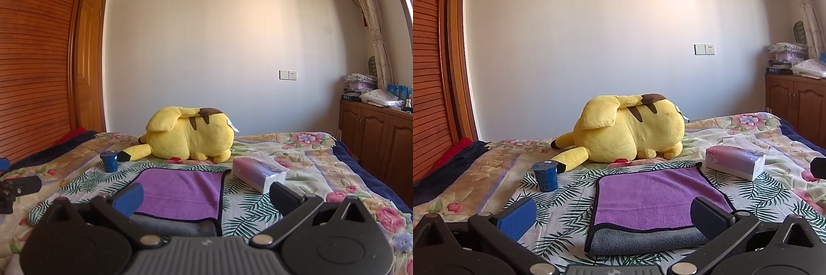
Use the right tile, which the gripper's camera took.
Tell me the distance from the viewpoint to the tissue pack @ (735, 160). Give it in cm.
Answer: 56 cm
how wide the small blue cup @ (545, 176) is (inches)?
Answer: 2 in
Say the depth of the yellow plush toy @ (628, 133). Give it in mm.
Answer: 783 mm
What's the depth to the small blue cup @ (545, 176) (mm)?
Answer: 571 mm
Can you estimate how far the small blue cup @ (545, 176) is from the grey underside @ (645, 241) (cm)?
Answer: 32 cm
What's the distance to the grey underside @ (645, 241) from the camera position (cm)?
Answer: 35 cm
